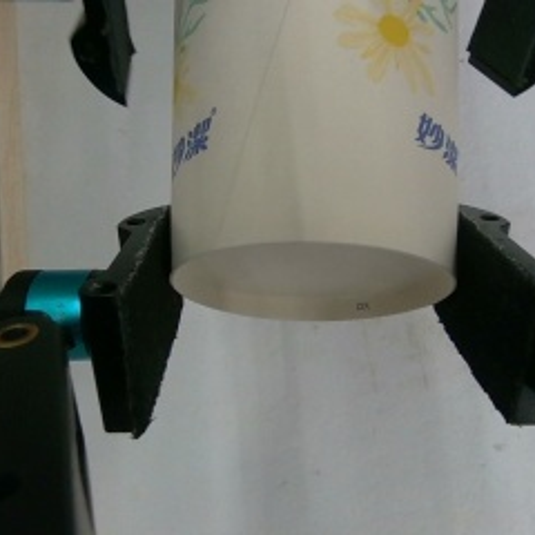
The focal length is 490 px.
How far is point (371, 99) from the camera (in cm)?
6.9
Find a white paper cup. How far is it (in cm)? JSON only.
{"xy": [313, 166], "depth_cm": 6.7}
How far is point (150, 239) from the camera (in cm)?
8.6
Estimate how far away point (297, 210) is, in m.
0.066
